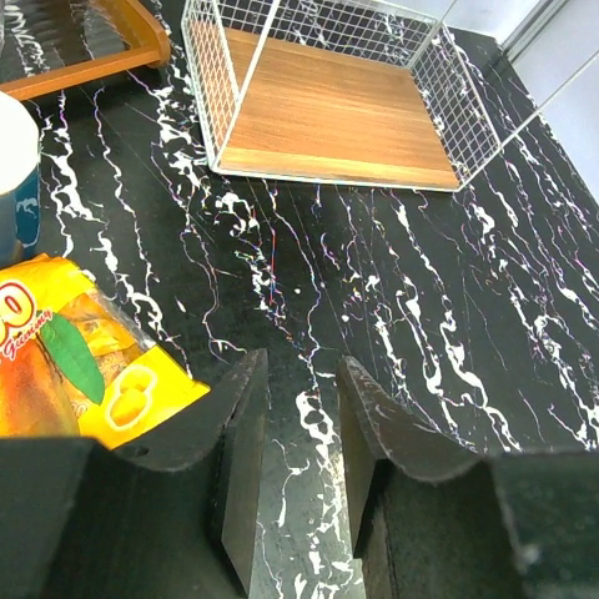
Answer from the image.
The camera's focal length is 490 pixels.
If the gripper's fingertips can travel only 40 cm, is the orange-yellow bag at (25, 355) out of reach?
A: Yes
B: No
Answer: B: No
Pick right or left: which side of the orange-yellow bag at (25, 355) is the bottom tier on in the image?
A: right
B: left
Answer: A: right
Moving the orange-yellow bag at (25, 355) so it sits at the bottom tier: farther from the camera, or closer to the camera?
A: closer
B: farther
Answer: B: farther
For the bottom tier to reach the orange-yellow bag at (25, 355), which vertical direction in the image does it need to move?
A: up
B: down
Answer: B: down
